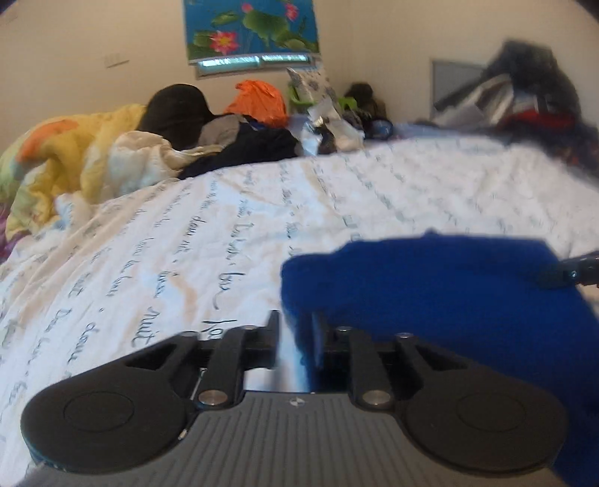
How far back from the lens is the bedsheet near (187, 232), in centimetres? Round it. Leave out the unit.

35

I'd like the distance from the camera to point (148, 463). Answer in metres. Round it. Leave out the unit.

0.04

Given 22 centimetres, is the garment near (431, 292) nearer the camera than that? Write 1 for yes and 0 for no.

1

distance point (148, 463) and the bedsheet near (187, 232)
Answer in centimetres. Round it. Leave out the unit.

34

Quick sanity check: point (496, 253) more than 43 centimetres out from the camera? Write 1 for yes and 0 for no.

0

